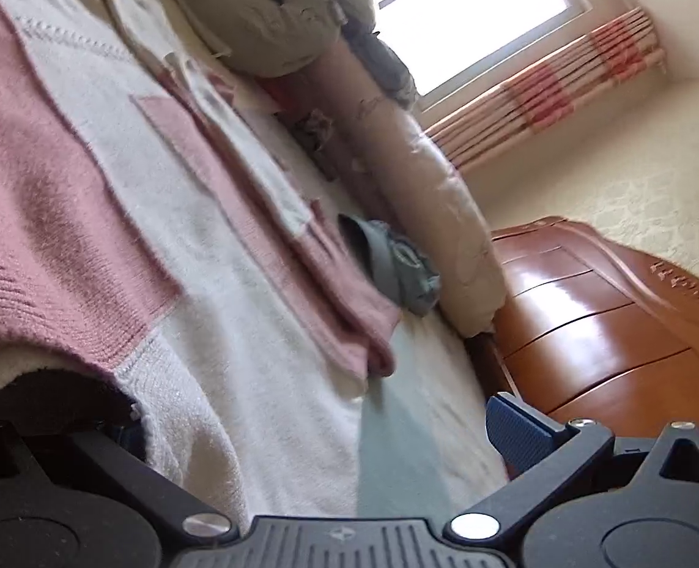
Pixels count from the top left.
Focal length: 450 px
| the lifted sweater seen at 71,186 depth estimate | 166 mm |
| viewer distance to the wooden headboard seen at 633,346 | 861 mm |
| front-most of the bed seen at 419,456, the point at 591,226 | the bed seen at 419,456 |
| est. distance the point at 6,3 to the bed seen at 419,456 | 470 mm |
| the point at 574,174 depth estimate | 2193 mm |
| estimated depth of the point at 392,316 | 520 mm |
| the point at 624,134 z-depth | 2146 mm |
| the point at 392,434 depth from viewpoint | 358 mm |
